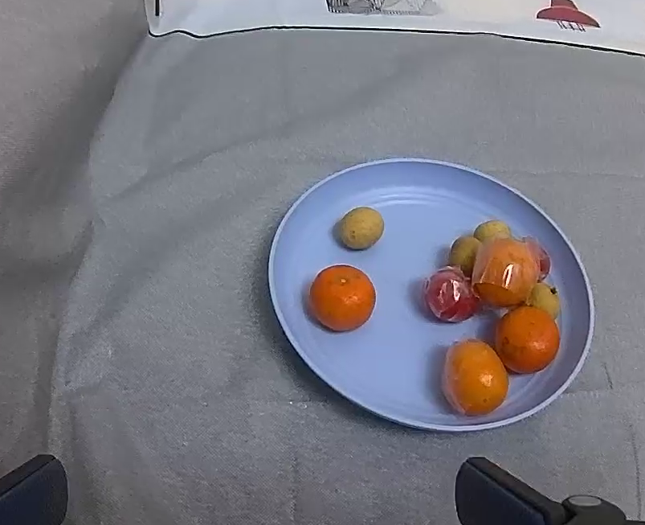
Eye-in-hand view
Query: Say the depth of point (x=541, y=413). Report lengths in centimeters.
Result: Around 31.5cm.
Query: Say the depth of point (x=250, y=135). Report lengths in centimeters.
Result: Around 45.1cm.
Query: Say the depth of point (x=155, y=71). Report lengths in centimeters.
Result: Around 50.9cm.
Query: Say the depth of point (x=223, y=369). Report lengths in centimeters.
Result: Around 32.3cm.
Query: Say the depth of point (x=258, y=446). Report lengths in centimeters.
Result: Around 29.8cm.
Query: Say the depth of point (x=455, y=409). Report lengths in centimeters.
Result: Around 30.3cm.
